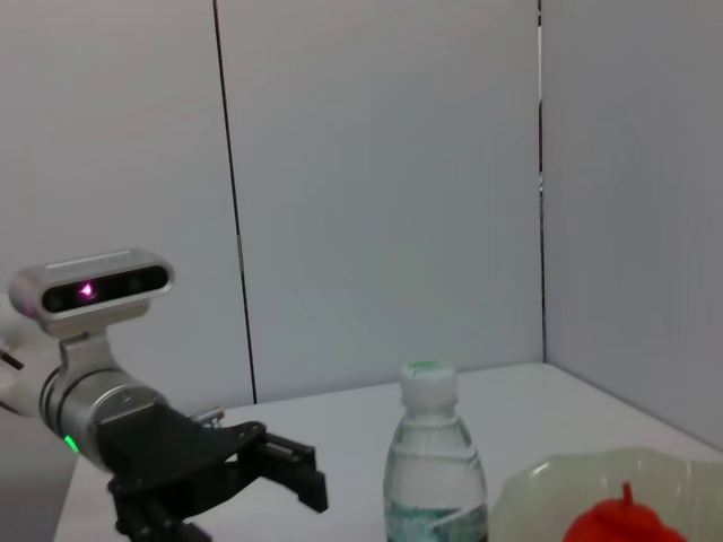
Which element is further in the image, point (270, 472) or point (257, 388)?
point (257, 388)

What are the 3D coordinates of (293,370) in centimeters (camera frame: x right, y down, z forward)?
(-9.8, 12.8, 88.4)

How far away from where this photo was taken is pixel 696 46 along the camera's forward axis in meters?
0.636

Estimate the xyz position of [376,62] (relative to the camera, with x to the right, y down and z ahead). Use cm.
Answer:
(0.9, -25.8, 84.4)

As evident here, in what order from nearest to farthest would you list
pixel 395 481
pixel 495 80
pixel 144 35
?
pixel 395 481 < pixel 144 35 < pixel 495 80

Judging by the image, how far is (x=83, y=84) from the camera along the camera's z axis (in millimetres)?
763

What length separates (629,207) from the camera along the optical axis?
0.752 metres

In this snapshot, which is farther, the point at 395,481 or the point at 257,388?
the point at 257,388

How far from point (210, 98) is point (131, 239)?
0.621 ft

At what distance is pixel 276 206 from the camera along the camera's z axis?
2.778ft

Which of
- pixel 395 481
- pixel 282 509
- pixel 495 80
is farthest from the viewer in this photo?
pixel 495 80

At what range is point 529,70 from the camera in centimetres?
89.1

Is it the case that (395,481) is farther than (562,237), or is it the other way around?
(562,237)

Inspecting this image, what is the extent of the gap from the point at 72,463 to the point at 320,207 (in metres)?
0.422

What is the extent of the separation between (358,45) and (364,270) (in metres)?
0.278

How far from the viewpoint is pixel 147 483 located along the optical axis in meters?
0.355

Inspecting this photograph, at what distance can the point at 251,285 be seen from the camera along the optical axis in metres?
0.856

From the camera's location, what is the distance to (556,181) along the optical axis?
885 mm

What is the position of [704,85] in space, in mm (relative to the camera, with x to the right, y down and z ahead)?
(306, -171, 631)

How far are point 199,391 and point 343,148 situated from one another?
35.2cm

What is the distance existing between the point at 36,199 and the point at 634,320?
2.227ft

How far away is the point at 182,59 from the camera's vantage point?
78.6 cm

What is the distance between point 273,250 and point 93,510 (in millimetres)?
364
